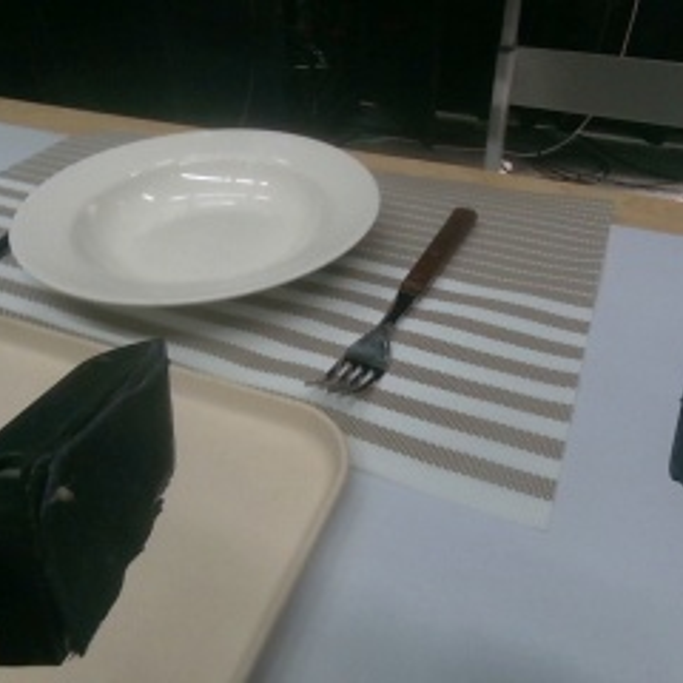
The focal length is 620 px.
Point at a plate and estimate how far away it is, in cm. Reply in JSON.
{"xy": [192, 214], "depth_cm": 41.2}
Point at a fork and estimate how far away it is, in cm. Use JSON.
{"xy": [399, 305], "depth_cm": 34.0}
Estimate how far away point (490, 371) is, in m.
0.303
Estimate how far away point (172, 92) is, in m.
1.565
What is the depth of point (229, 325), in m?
0.332
